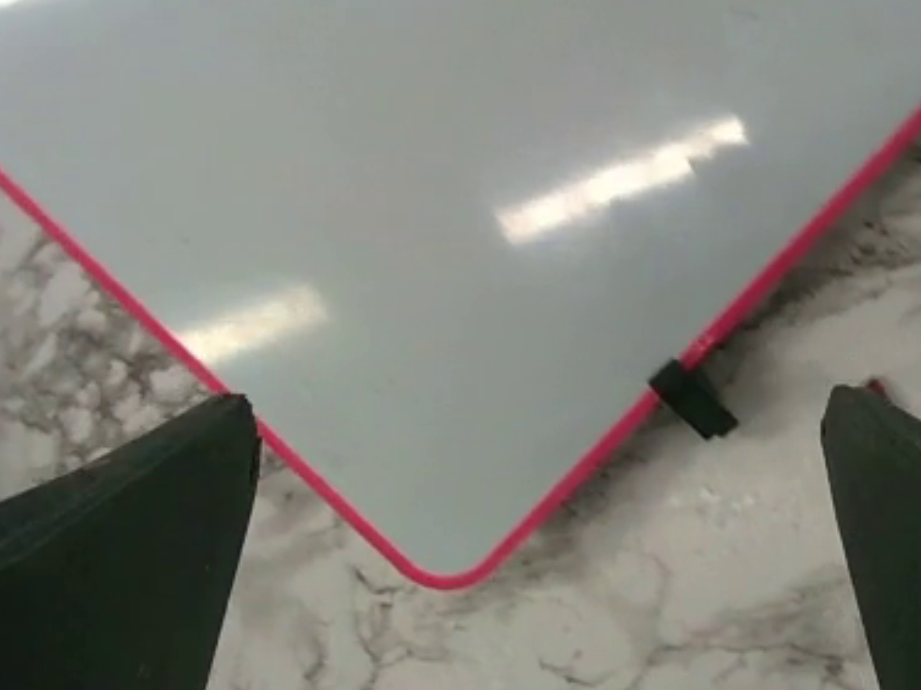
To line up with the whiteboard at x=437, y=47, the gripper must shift left.
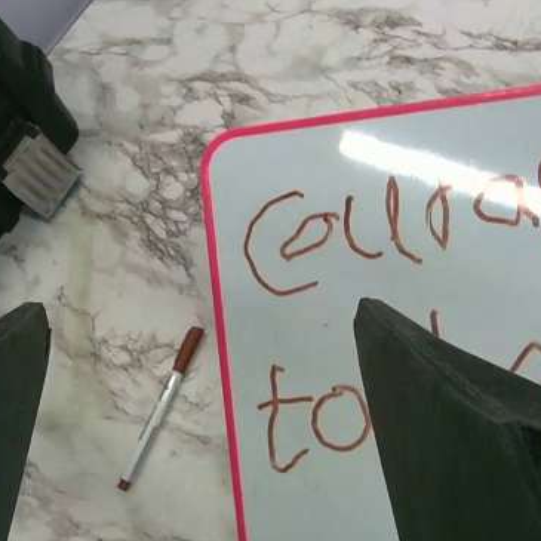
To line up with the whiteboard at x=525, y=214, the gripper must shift right.
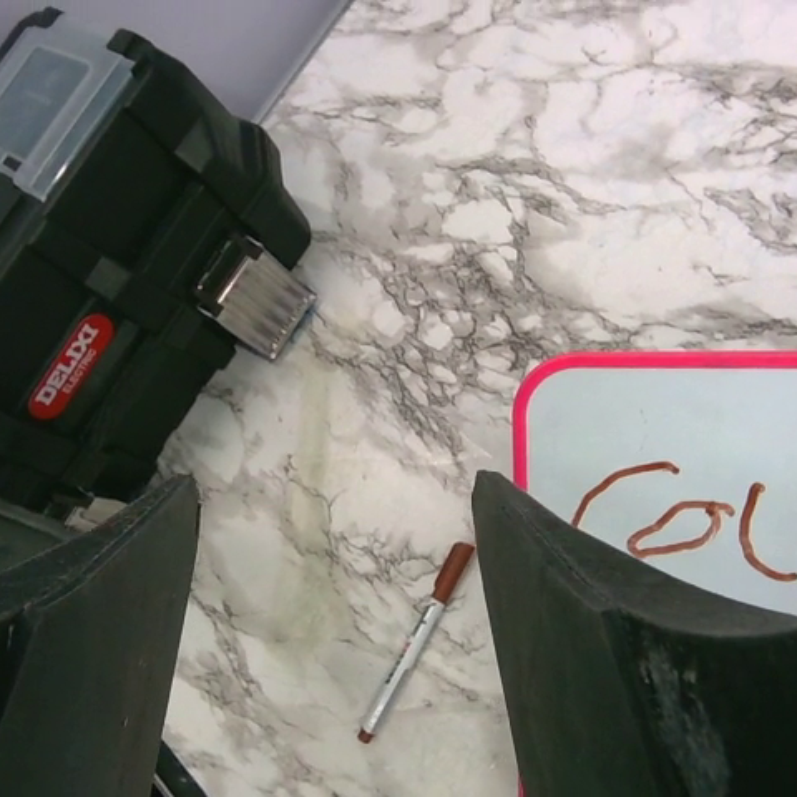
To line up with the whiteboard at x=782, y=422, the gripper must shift right.
